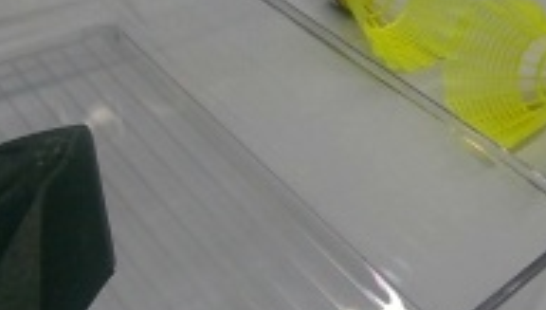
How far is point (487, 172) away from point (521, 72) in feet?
0.421

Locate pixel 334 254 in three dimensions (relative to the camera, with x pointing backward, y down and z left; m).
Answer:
(-0.215, 0.035, -0.022)

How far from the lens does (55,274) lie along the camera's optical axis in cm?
8.0

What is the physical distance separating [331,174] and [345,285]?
0.051 metres

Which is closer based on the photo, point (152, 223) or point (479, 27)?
point (152, 223)

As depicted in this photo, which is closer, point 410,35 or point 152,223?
point 152,223

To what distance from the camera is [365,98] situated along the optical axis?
17.5 cm

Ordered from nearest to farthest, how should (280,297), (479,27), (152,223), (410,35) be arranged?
(280,297), (152,223), (479,27), (410,35)

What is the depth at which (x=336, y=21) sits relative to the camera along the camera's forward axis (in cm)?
33.6

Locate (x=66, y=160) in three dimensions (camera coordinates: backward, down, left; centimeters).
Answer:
(-8.3, 0.1, 2.5)

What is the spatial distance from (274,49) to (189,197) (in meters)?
0.066

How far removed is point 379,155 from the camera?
0.187 m

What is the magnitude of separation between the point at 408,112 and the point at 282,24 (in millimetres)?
54

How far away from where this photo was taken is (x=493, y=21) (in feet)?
0.820

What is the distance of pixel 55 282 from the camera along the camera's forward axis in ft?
0.262

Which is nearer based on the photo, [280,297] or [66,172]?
[66,172]

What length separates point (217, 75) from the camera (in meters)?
0.263

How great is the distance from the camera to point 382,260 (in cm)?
21.2

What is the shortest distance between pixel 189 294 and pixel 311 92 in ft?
0.250

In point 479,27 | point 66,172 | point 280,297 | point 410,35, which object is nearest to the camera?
point 66,172

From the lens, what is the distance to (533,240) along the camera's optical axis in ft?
0.453

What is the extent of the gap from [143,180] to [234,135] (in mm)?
42

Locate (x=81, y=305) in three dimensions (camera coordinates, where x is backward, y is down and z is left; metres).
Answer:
(-0.085, 0.020, 0.024)
